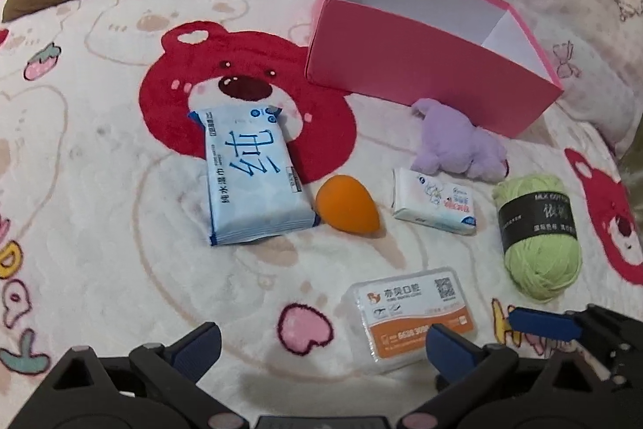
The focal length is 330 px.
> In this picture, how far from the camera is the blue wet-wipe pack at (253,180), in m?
roughly 0.238 metres
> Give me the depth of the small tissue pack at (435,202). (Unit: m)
roughly 0.271 metres
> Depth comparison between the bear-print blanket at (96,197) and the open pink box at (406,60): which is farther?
the open pink box
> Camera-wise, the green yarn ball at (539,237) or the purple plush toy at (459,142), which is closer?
the green yarn ball
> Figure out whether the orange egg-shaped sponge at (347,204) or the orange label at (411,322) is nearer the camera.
the orange label
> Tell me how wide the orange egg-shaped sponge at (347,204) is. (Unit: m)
roughly 0.039 metres
